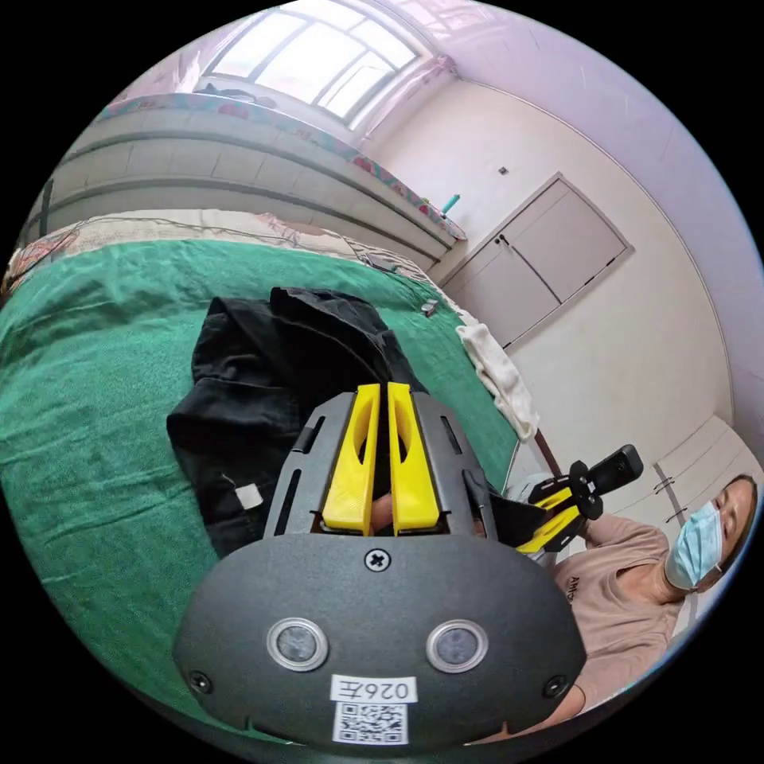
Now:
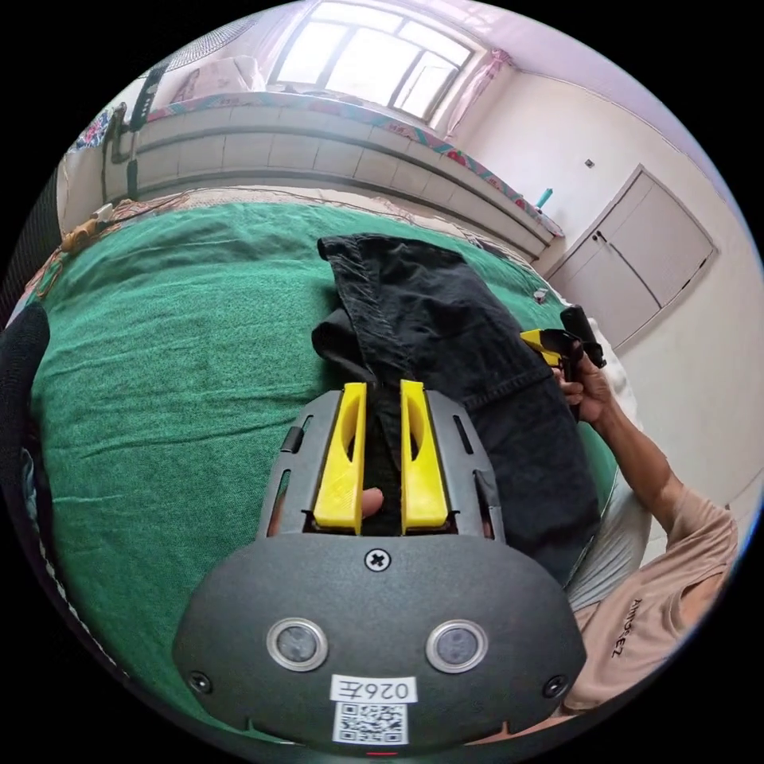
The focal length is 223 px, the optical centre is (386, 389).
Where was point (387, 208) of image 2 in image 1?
[271, 228]
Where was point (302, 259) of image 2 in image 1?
[167, 317]
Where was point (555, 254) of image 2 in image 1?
[457, 257]
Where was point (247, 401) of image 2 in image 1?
[136, 486]
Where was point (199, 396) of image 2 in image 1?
[102, 485]
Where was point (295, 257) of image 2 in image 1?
[161, 315]
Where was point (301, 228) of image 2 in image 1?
[168, 277]
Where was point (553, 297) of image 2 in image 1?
[444, 306]
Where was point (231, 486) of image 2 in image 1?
[145, 555]
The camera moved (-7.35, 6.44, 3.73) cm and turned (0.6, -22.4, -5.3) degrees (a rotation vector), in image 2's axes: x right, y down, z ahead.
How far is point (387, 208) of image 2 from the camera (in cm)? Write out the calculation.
In image 1: (271, 228)
Lens distortion: too large to triangulate
Estimated depth ≈ 52.2 cm
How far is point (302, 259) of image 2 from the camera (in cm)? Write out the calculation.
In image 1: (167, 317)
Lens distortion: too large to triangulate
Estimated depth ≈ 28.0 cm
